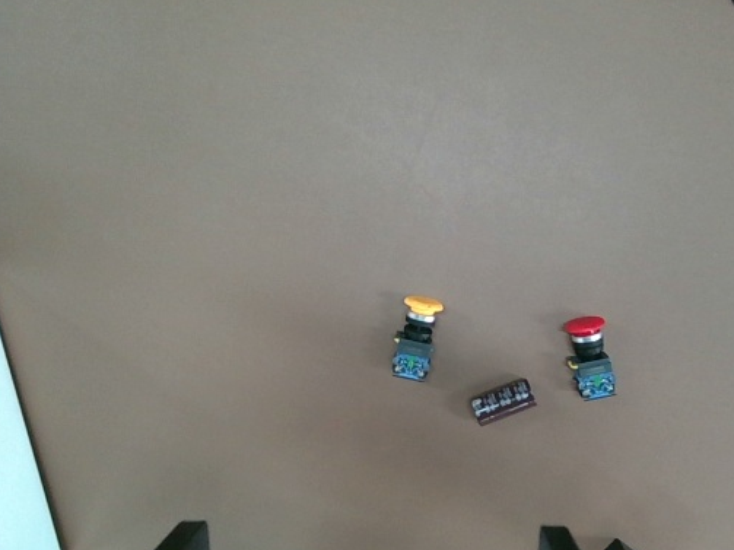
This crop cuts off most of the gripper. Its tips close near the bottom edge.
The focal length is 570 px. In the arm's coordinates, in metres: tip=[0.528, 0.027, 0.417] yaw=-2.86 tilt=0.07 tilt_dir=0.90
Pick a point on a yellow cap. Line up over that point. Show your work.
Yellow cap: pixel (420, 304)
Where the gripper would land: (425, 331)
Gap right in the image ≈ -0.004 m
Gap up in the image ≈ 0.028 m
Image right, in the arm's axes = (cos(yaw), sin(yaw)) = (cos(-2.86), sin(-2.86)) = (-0.961, -0.278)
Image up, in the arm's axes = (-sin(yaw), cos(yaw)) = (0.278, -0.961)
Move = gap right × image right + gap up × image up = -0.004 × (-0.961, -0.278) + 0.028 × (0.278, -0.961) = (0.012, -0.026) m
New position = tip + move = (0.528, 0.027) + (0.012, -0.026) = (0.540, 0.001) m
Distance to move = √(0.012² + (-0.026)²) = 0.029 m
Lined up already (within 0.02 m)? 0.029 ≥ 0.02, so no
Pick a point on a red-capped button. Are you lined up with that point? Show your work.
Red-capped button: pixel (585, 326)
Where the gripper would land: (425, 331)
Gap right in the image ≈ 0.155 m
Gap up in the image ≈ 0.005 m
Image right, in the arm's axes = (cos(yaw), sin(yaw)) = (cos(-2.86), sin(-2.86)) = (-0.961, -0.278)
Image up, in the arm's axes = (-sin(yaw), cos(yaw)) = (0.278, -0.961)
Move = gap right × image right + gap up × image up = 0.155 × (-0.961, -0.278) + 0.005 × (0.278, -0.961) = (-0.148, -0.048) m
New position = tip + move = (0.528, 0.027) + (-0.148, -0.048) = (0.380, -0.021) m
Distance to move = √((-0.148)² + (-0.048)²) = 0.156 m
Lined up (within 0.02 m)? 0.156 ≥ 0.02, so no
